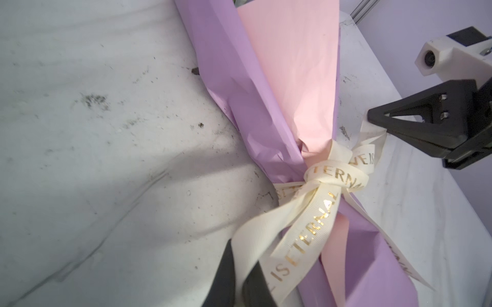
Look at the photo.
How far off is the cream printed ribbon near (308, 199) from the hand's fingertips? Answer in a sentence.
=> Distance from the claw tips to the cream printed ribbon near (308, 199) is estimated at 5.7 cm.
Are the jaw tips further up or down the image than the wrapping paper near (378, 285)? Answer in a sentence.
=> In the image, the jaw tips appear further up.
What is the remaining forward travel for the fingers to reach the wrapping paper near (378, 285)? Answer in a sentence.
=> Depth-wise, along the approach, the wrapping paper near (378, 285) lies in front of the fingers by 0.7 cm.
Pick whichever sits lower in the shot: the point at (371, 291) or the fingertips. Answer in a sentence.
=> In the shot, the point at (371, 291) appears lower than the fingertips.
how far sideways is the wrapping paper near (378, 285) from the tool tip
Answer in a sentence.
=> Compared with the fingertips, the wrapping paper near (378, 285) sits off to the side by 9.6 cm right.
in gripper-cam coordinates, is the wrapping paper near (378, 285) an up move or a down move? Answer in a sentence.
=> Going by the hand-eye camera, the hand must shift toward the wrapping paper near (378, 285) down.
